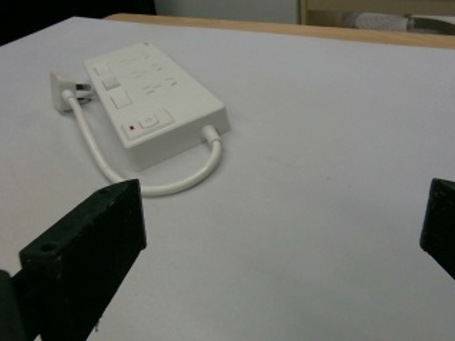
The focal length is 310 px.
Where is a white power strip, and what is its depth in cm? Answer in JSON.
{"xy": [161, 107], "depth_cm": 26.2}
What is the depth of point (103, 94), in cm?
29.5
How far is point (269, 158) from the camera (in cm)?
23.4
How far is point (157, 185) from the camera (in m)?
0.227
